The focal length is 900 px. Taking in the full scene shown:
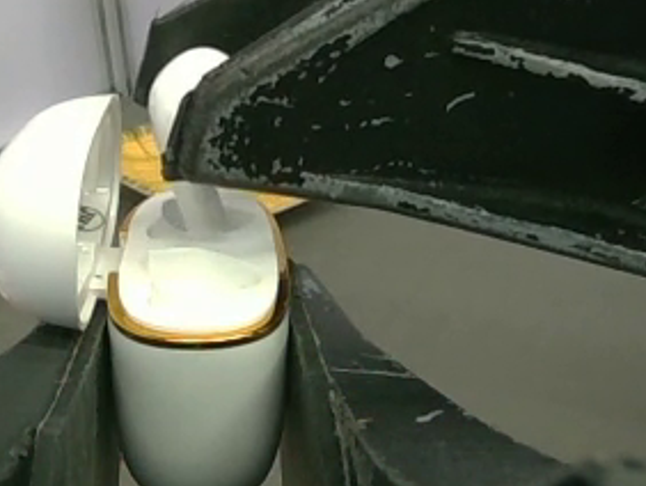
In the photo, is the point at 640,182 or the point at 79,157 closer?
the point at 79,157

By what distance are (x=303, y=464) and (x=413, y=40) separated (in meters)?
0.052

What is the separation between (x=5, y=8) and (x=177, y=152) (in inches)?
33.91

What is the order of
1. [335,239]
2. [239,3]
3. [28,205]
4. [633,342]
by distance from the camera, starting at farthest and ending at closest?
[335,239] > [633,342] > [239,3] > [28,205]

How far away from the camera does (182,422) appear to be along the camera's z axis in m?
0.106

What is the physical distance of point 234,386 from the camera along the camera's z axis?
0.347 feet

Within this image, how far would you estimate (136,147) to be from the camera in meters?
0.796

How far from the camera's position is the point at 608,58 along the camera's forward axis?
4.82 inches

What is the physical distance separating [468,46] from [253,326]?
0.044 metres

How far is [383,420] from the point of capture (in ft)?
0.292

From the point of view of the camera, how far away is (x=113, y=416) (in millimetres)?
114

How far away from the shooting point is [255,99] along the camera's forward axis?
0.358ft

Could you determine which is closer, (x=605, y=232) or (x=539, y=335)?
(x=605, y=232)

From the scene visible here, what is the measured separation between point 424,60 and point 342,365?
40 mm

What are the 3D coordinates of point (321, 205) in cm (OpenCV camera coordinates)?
(-0.3, -3.1, 73.2)

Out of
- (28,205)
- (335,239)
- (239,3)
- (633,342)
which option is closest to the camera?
(28,205)

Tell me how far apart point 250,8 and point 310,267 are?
52.7 centimetres

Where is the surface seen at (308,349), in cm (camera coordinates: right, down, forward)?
(-0.2, 1.3, 10.9)

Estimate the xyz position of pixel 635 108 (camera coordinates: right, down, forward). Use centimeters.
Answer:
(4.3, -1.9, 12.9)

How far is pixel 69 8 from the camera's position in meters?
0.968

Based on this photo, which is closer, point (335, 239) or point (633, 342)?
point (633, 342)

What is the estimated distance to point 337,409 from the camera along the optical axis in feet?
0.299

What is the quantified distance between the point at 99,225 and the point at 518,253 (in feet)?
1.832
